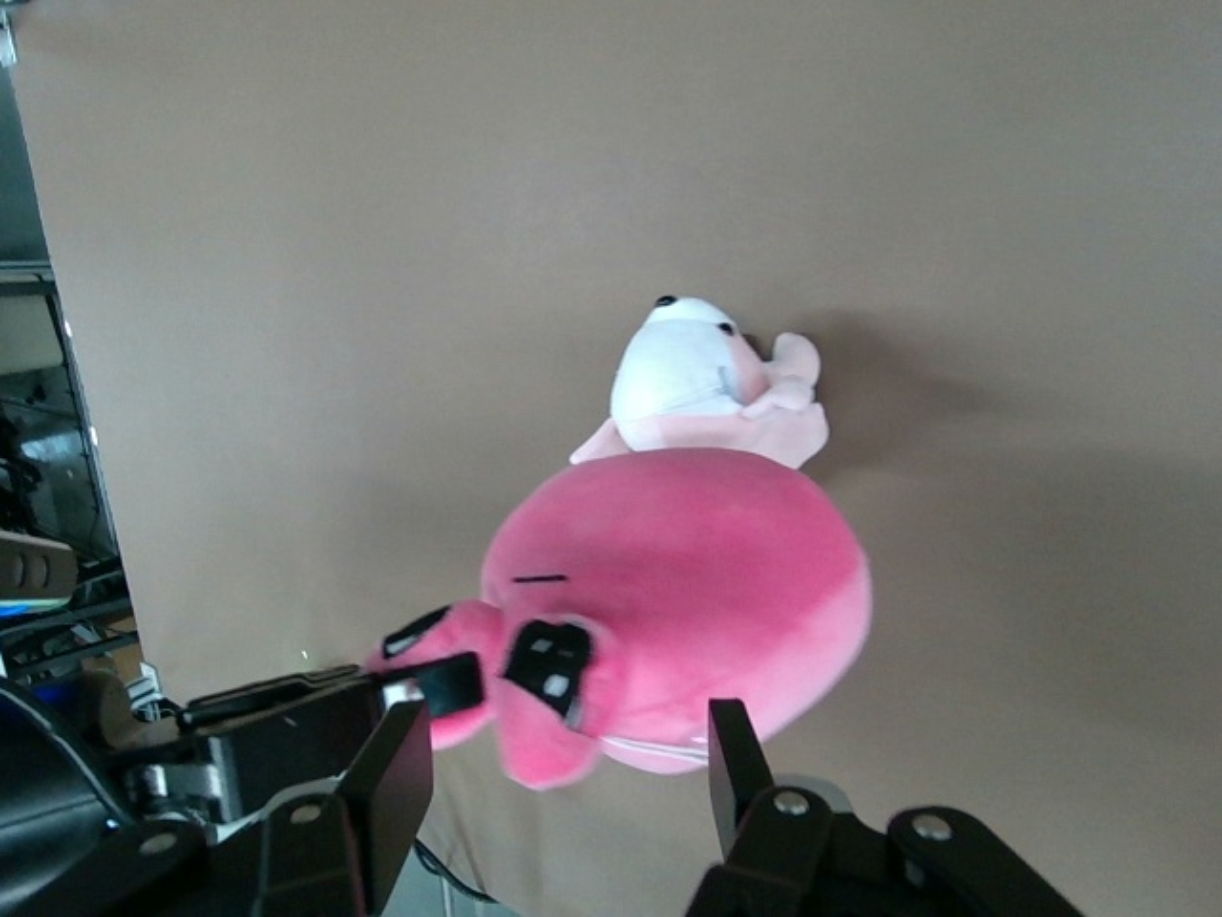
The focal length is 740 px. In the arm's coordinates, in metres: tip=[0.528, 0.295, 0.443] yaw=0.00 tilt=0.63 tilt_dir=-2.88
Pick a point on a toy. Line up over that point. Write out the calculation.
Toy: pixel (707, 583)
Where the gripper would land: (707, 614)
Offset right in the picture: about -0.006 m
Offset up in the picture: about 0.004 m
Picture right, in the arm's axes = (cos(yaw), sin(yaw)) = (cos(0.00), sin(0.00)) = (1.000, 0.000)
Picture up, in the arm's axes = (-sin(yaw), cos(yaw)) = (0.000, 1.000)
Move = offset right * picture right + offset up * picture up = -0.006 * (1.000, 0.000) + 0.004 * (0.000, 1.000) = (-0.006, 0.004) m
New position = tip + move = (0.528, 0.295) + (-0.006, 0.004) = (0.522, 0.299) m
Distance to move = sqrt((-0.006)^2 + 0.004^2) = 0.007 m
Lined up to begin with (within 0.02 m)? 0.007 < 0.02, so yes
